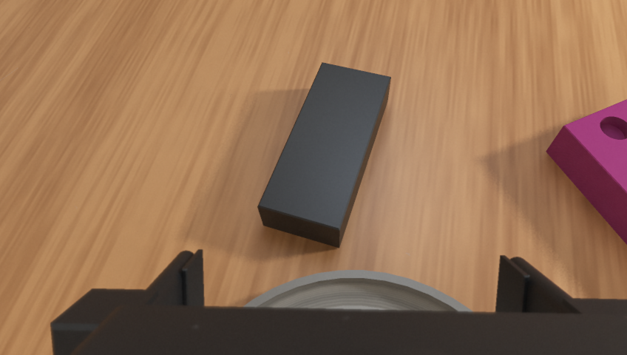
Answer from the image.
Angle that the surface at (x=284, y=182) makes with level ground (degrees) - 0°
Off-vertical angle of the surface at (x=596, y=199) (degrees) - 0°
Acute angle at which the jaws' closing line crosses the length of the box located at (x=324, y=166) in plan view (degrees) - 73°
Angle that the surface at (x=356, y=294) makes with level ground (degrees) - 24°
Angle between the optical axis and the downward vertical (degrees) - 31°
